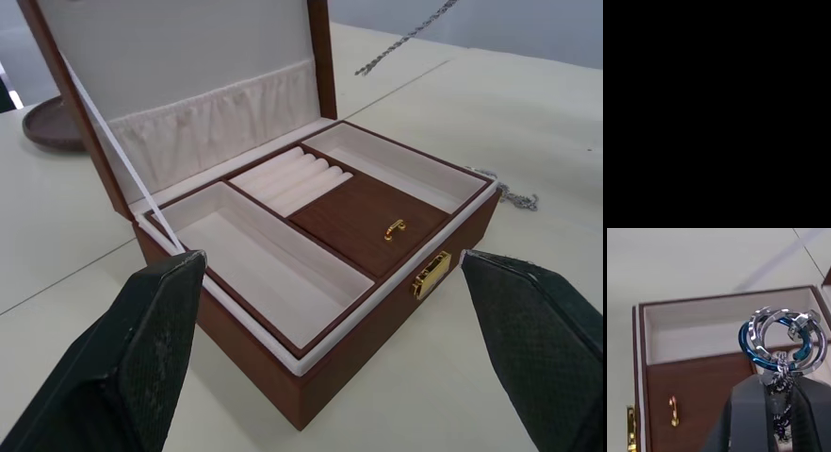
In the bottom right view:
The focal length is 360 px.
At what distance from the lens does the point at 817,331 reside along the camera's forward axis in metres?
0.114

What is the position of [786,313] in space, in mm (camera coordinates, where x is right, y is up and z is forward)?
(22, 9, 119)

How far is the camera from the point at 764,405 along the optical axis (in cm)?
7.8

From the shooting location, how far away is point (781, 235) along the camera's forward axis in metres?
0.478

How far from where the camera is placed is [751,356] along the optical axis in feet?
0.361

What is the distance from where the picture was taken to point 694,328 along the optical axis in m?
0.318

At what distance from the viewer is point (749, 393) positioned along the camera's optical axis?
0.274 feet

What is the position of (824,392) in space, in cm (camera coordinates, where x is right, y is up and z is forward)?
(2.5, -1.2, 8.2)

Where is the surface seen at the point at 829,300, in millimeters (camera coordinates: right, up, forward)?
(98, 35, 316)

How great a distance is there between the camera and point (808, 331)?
11.4 centimetres

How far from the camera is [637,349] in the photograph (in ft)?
0.915

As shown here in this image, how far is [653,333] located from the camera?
310mm
